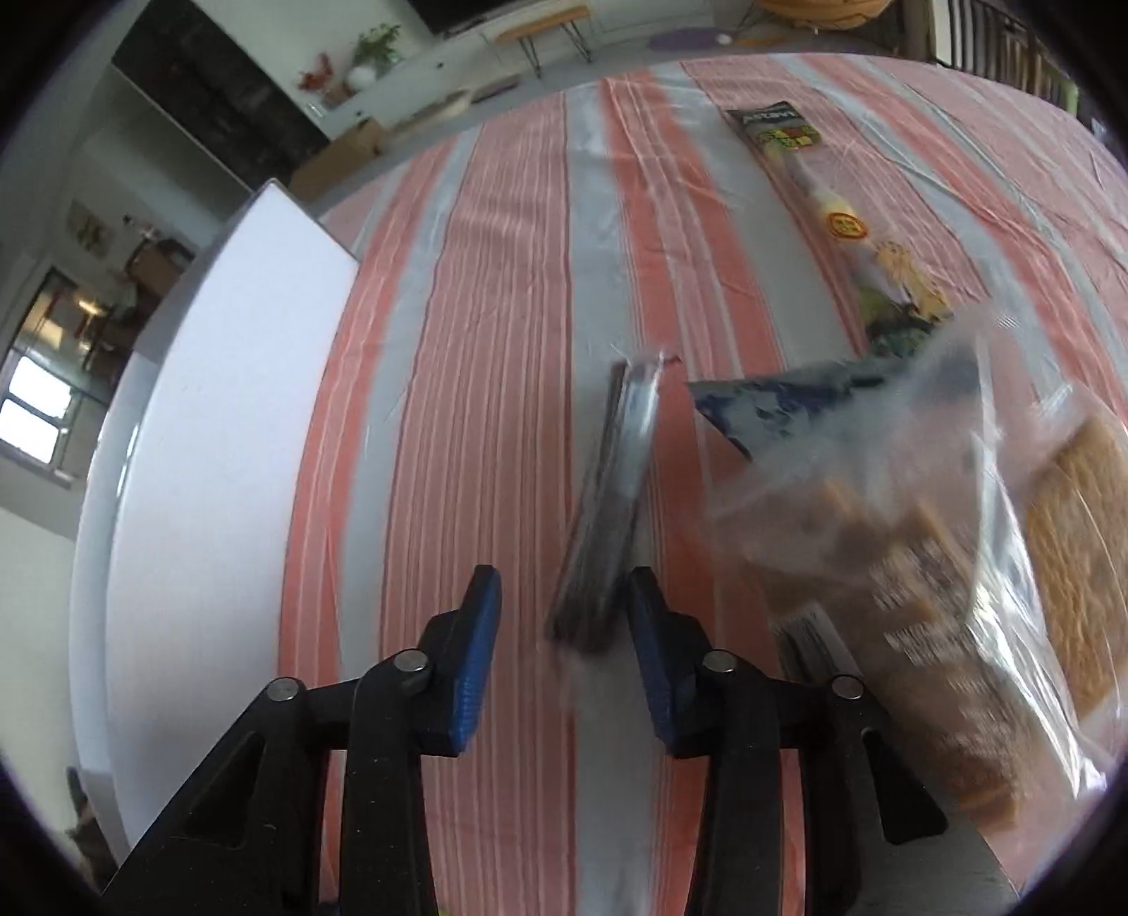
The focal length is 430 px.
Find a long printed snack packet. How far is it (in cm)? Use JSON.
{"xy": [838, 211], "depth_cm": 13.3}
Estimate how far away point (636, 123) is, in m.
0.21
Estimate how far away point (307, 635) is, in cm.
17.0
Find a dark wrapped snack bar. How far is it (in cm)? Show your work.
Position in the image: (608, 507)
Opposite edges: (582, 492), (640, 507)
Apparent size = sqrt((640 - 582)^2 + (507 - 492)^2) = 60 px
Actual size ≈ 1.9 cm
Distance = focal length * actual size / apparent size = 430 * 1.9 / 60 = 13.6 cm
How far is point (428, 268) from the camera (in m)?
0.23
